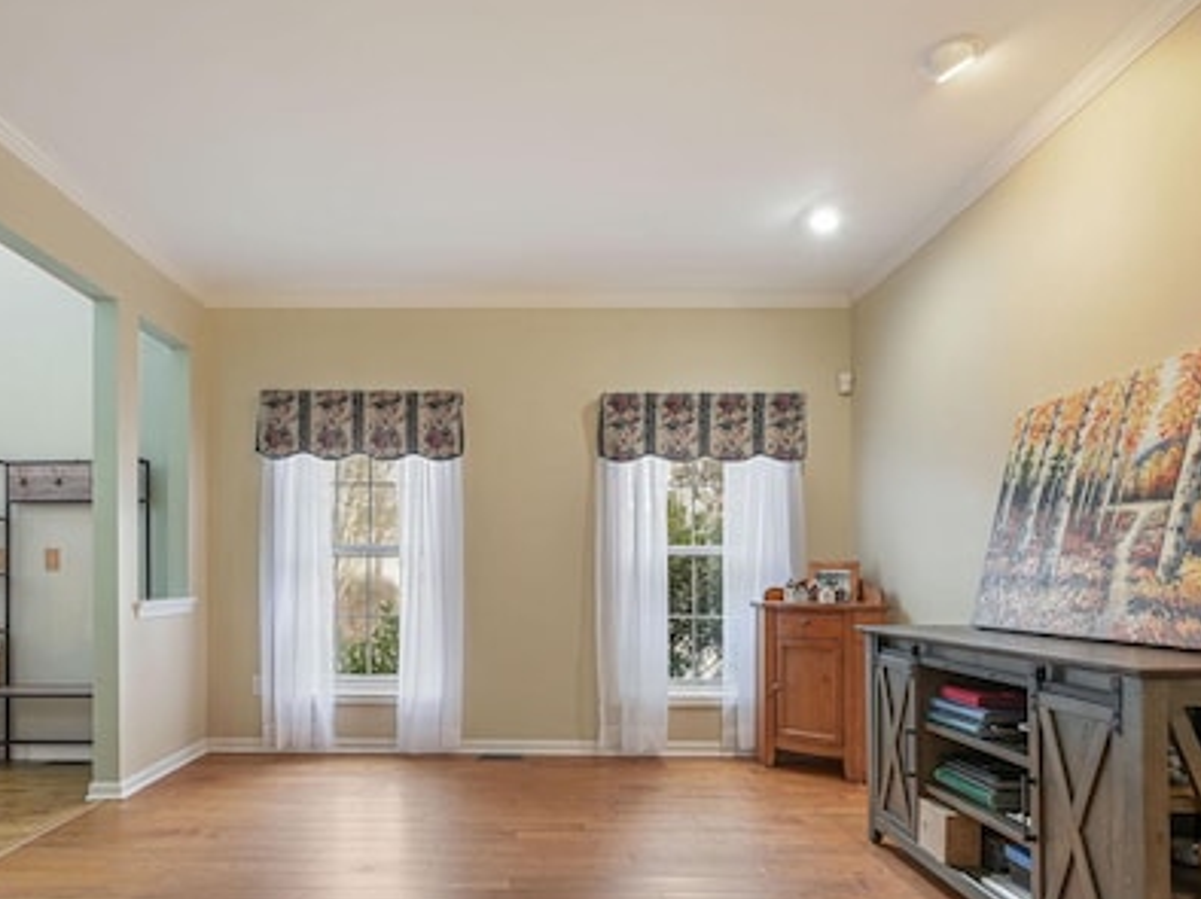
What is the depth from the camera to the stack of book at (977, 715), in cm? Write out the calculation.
Edge pixels: (927, 708), (1026, 717)
True size across the view: about 31.8 cm
Size in the image = sqrt((1026 - 927)^2 + (717 - 708)^2) = 99 px
Focal length: about 850 px
Depth = focal length * true size / size in the image = 850 * 31.8 / 99 = 273.0 cm
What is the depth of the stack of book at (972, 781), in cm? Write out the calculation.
Edge pixels: (932, 771), (1024, 794)
True size across the view: about 30.6 cm
Size in the image = sqrt((1024 - 932)^2 + (794 - 771)^2) = 95 px
Depth = focal length * true size / size in the image = 850 * 30.6 / 95 = 273.8 cm
